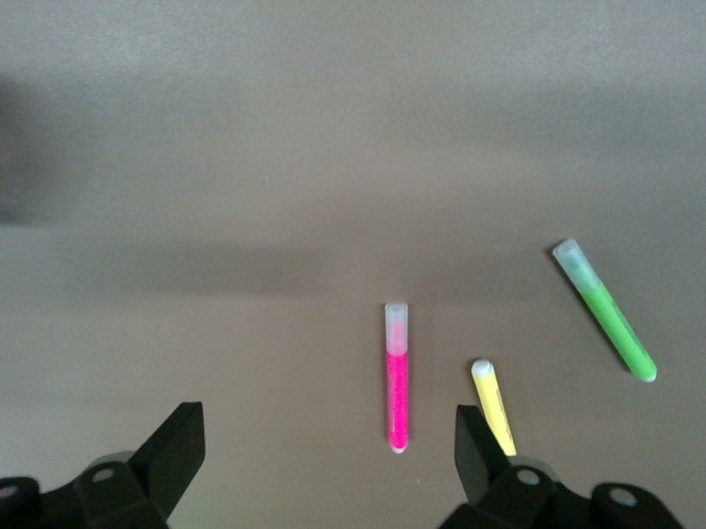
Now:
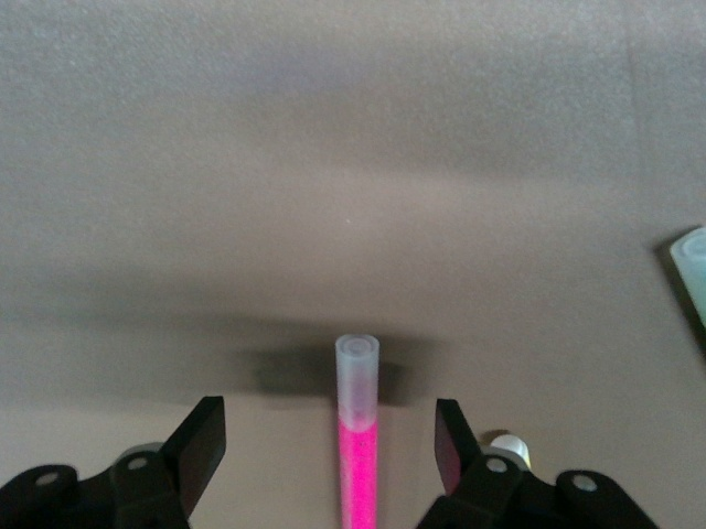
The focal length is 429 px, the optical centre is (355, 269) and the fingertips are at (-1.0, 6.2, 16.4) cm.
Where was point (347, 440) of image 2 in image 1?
[392, 361]
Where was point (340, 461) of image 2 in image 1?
[386, 375]
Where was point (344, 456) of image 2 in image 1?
[389, 372]
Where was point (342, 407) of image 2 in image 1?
[388, 342]
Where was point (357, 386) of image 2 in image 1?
[397, 329]
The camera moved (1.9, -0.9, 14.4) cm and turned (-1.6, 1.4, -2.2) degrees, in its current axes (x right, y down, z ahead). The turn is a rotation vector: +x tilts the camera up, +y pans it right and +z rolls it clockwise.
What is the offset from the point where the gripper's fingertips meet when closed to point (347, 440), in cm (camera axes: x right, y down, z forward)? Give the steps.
Same point in image 1: (392, 361)
Lens distortion: small
Without the rotation = (392, 361) rotated by (1.6, -1.4, 2.2) degrees = (378, 350)
Shift in y = 350 - 440 = -90 px
Pixels from centre = 350 - 269 = 81 px
Depth = (focal length * move down - pixels from centre * move ahead) / shift = (429 * (-0.9) - 81 * 14.4) / (-90) = (-386.1 - 1166.4) / (-90) = -1552.5 / (-90) = 17.2 cm
Right of the camera = (x - centre x) * depth / focal length = (347 - 355) * 17.2 / 429 = -0.3 cm
Down from the camera = (y - centre y) * depth / focal length = (440 - 269) * 17.2 / 429 = 6.9 cm
Offset = (right, down, depth) - fingertips = (-0.3, 6.9, 17.2) - (-1.0, 6.2, 16.4) = (0.7, 0.7, 0.8) cm
Would closing now pinch that exact spot? maybe
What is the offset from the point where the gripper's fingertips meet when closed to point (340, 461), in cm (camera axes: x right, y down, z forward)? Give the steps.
Same point in image 1: (386, 375)
Lens distortion: small
Without the rotation = (386, 375) rotated by (1.6, -1.4, 2.2) degrees = (371, 363)
Shift in y = 363 - 461 = -98 px
Pixels from centre = 363 - 269 = 94 px
Depth = (focal length * move down - pixels from centre * move ahead) / shift = (429 * (-0.9) - 94 * 14.4) / (-98) = (-386.1 - 1353.6) / (-98) = -1739.7 / (-98) = 17.8 cm
Right of the camera = (x - centre x) * depth / focal length = (340 - 355) * 17.8 / 429 = -0.6 cm
Down from the camera = (y - centre y) * depth / focal length = (461 - 269) * 17.8 / 429 = 8.0 cm
Offset = (right, down, depth) - fingertips = (-0.6, 8.0, 17.8) - (-1.0, 6.2, 16.4) = (0.4, 1.8, 1.4) cm
Would closing now pinch that exact spot? no
